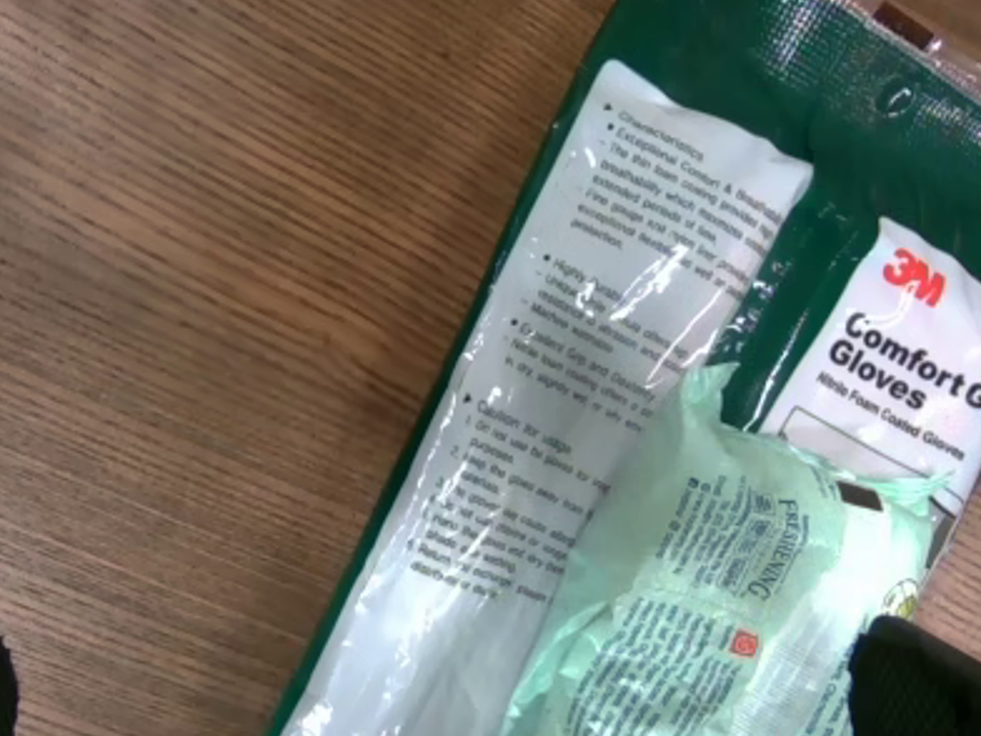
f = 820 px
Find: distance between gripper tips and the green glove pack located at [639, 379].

4.1 in

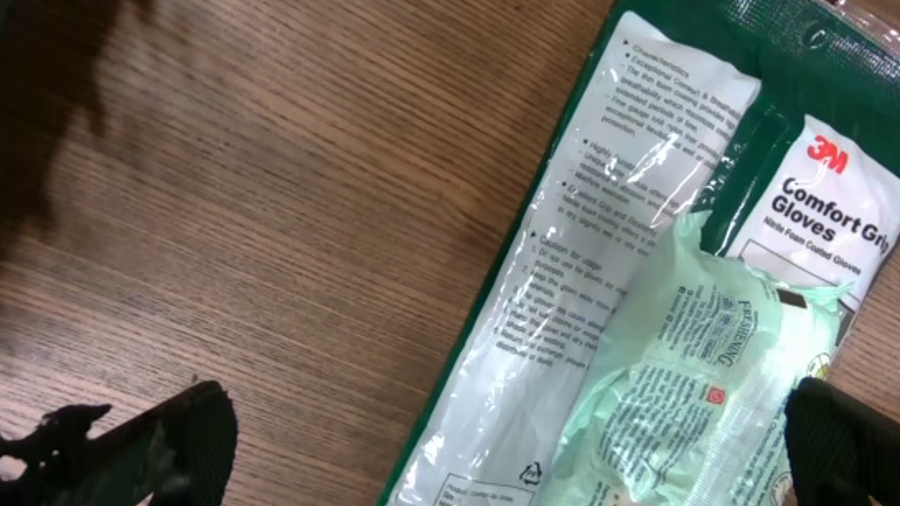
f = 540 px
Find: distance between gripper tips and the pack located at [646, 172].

4.3 in

